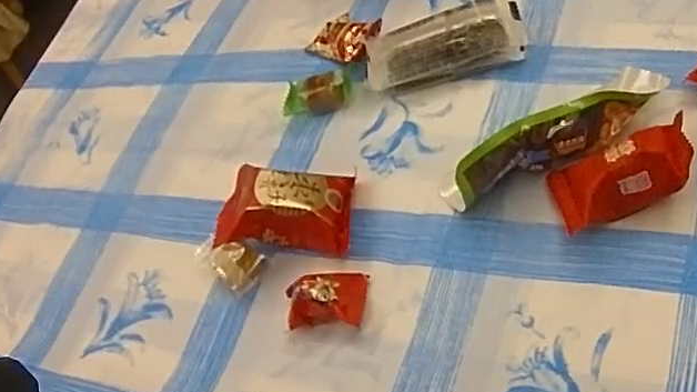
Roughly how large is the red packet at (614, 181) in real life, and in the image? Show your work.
Physical span ≈ 6.6 cm
Endpoints: (555, 207), (692, 147)
Span in the image = √((692 - 555)² + (207 - 147)²) = 150 px
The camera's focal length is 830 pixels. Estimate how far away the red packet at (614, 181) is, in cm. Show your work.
Depth = focal length · physical span / span in the image = 830 · 6.6 / 150 = 36.5 cm
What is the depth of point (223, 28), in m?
0.538
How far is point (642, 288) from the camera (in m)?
0.339
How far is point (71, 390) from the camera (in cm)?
38.1
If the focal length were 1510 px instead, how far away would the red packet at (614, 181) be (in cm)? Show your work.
Depth = focal length · physical span / span in the image = 1510 · 6.6 / 150 = 66.4 cm
